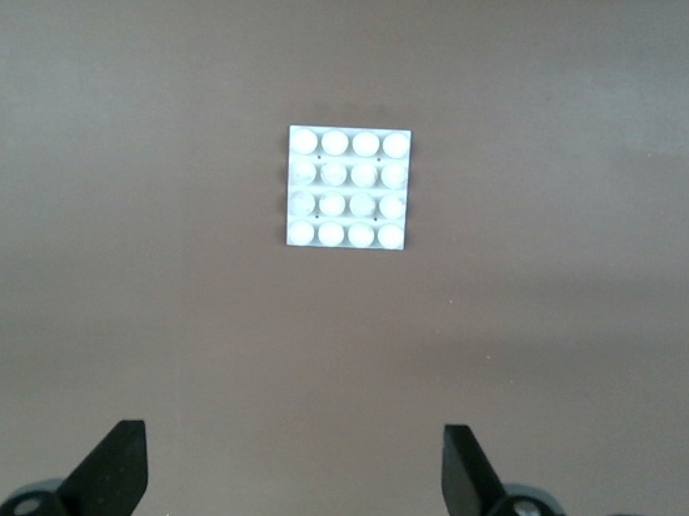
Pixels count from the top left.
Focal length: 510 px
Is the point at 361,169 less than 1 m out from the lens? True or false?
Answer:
true
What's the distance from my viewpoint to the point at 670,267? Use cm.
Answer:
It's roughly 56.4 cm from the lens.
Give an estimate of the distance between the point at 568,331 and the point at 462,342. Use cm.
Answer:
roughly 12.0 cm
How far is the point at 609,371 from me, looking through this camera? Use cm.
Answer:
I'd say 58.5 cm.
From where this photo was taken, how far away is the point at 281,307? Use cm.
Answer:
I'd estimate 56.3 cm.
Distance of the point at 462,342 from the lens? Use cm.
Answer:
Depth: 57.5 cm.
